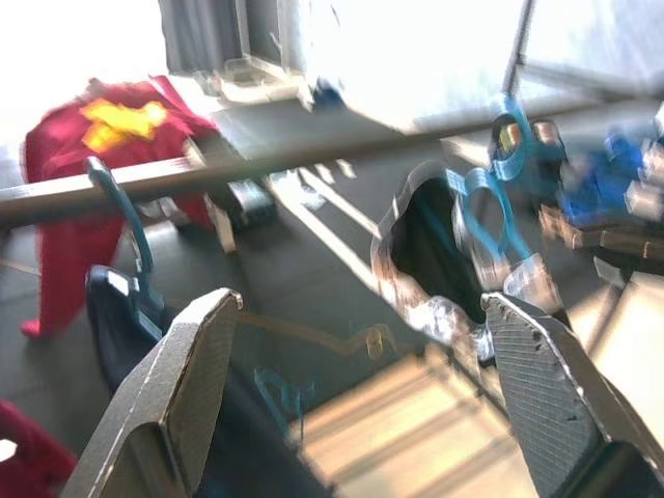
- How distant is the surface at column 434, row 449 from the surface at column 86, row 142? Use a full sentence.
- As the crow flies, the surface at column 86, row 142 to the surface at column 434, row 449 is 114.3 cm.
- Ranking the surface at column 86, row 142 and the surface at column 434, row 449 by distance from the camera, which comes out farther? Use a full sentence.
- Between the surface at column 86, row 142 and the surface at column 434, row 449, the more distant from the lens is the surface at column 86, row 142.
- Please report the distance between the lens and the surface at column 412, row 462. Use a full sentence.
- The surface at column 412, row 462 sits 89.3 cm from the camera.
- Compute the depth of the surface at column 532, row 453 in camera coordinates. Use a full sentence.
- Seen from the camera, the surface at column 532, row 453 lies at a depth of 8.4 cm.
